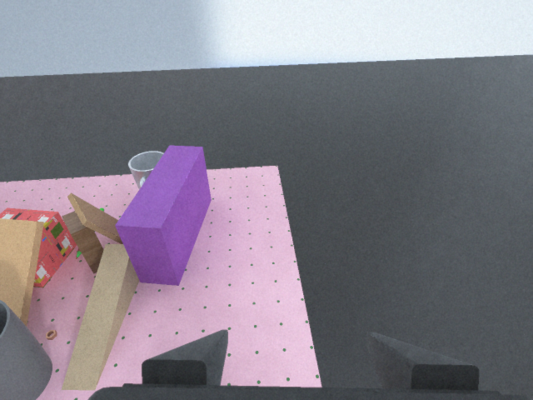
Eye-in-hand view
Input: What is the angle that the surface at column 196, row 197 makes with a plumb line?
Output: About 0 degrees
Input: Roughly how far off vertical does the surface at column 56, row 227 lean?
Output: About 0 degrees
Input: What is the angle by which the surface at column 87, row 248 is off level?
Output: About 90 degrees
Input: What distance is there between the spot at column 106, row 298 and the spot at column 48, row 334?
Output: About 10 centimetres
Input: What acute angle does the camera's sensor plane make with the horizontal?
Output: About 51 degrees
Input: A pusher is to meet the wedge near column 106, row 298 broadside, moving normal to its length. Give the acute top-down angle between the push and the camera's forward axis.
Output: About 88 degrees
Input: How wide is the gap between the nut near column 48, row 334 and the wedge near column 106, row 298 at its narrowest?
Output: About 5 centimetres
